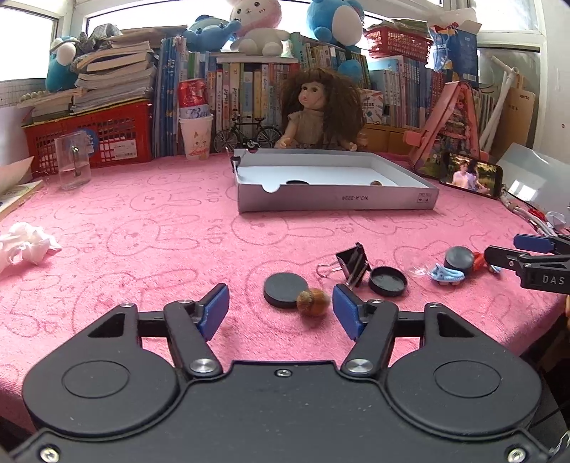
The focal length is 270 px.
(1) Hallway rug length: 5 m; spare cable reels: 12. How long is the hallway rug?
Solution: The hallway rug is 5 m long.
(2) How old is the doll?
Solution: Can't tell from the photo.
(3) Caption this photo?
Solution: A game controller and small odds and ends lie on a pink tablecloth in front of books, a doll and plush toys.
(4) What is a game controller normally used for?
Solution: Playing video games.
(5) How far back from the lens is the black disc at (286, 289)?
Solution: Roughly 19.1 cm.
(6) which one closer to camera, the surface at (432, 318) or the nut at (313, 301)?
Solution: The surface at (432, 318).
